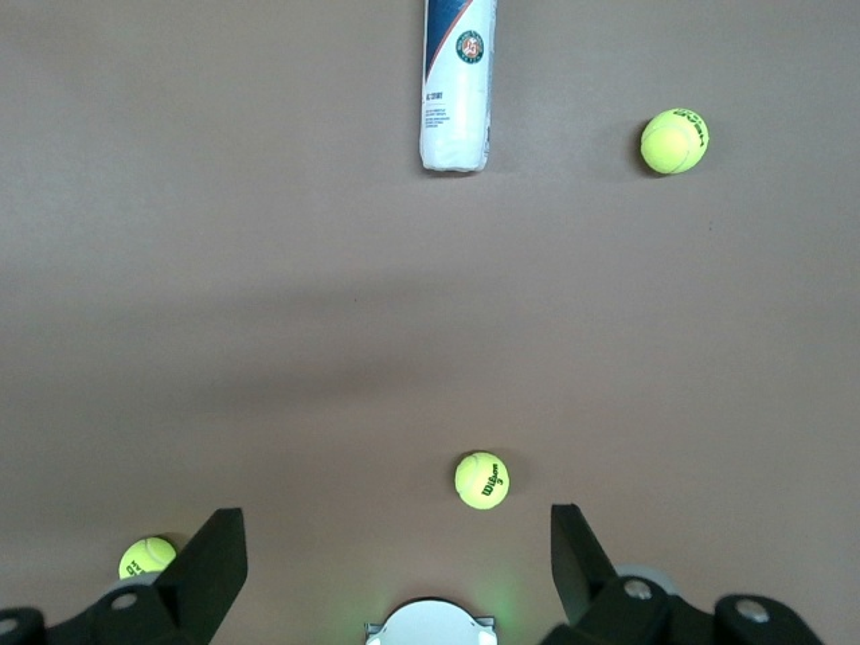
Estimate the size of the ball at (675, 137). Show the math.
Real span ≈ 6.4 cm
Edges: (675, 109), (675, 172)
Span in the image = 172 − 109 = 63 px
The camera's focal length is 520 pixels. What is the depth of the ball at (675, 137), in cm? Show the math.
Depth = focal length × real span / span in the image = 520 × 6.4 / 63 = 52.8 cm
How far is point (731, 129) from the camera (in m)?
0.581
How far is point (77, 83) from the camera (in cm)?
58.1
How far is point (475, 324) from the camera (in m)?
0.640
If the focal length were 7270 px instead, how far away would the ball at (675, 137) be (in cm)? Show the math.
Depth = focal length × real span / span in the image = 7270 × 6.4 / 63 = 738.5 cm
